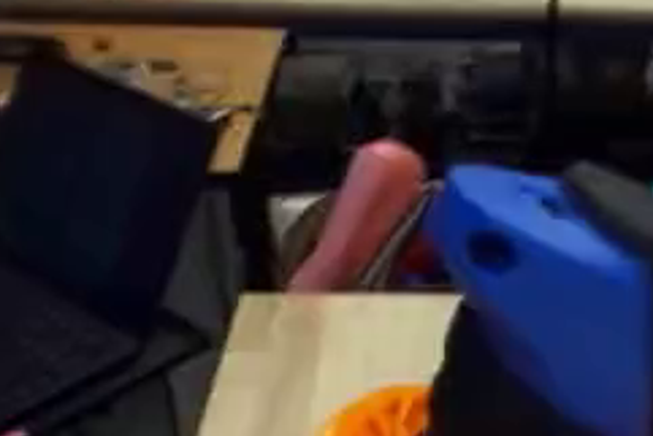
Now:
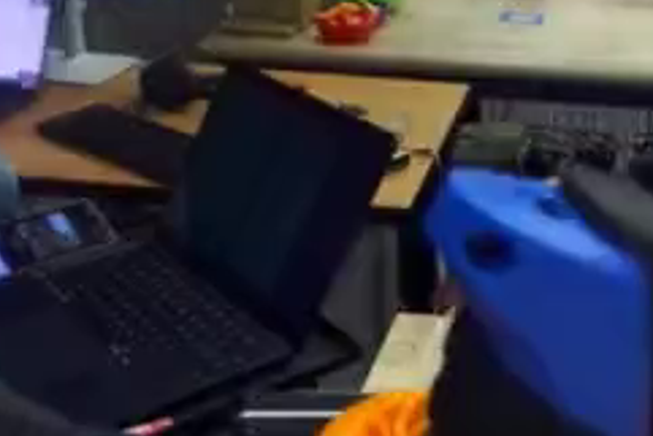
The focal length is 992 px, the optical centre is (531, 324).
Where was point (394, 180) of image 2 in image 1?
[222, 144]
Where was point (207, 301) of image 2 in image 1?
[40, 301]
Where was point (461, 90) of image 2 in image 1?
[278, 36]
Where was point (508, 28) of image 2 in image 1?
out of view
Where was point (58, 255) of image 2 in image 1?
out of view
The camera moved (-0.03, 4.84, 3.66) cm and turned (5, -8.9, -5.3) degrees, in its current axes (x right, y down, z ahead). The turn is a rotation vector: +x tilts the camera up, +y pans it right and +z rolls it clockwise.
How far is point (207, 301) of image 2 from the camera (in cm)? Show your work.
Same point in image 1: (40, 301)
Lens distortion: small
Corrected for the turn = (40, 301) rotated by (-5, 8.9, 5.3) degrees = (219, 351)
Disparity in y = 351 - 301 = 50 px
Pixels from centre = 351 - 324 = 27 px
Depth = (focal length * move down - pixels from centre * move ahead) / disparity = (992 * 4.84 - 27 * 3.66) / 50 = (4801.28 - 98.82) / 50 = 4702.46 / 50 = 94.0 cm
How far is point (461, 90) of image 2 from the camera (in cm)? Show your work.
Same point in image 1: (278, 36)
Lens distortion: small
Corrected for the turn = (278, 36) rotated by (-5, 8.9, 5.3) degrees = (463, 120)
Disparity in y = 120 - 90 = 30 px
Pixels from centre = 120 - 324 = -204 px
Depth = (focal length * move down - pixels from centre * move ahead) / disparity = (992 * 4.84 - (-204) * 3.66) / 30 = (4801.28 - (-746.64)) / 30 = 5547.92 / 30 = 184.9 cm
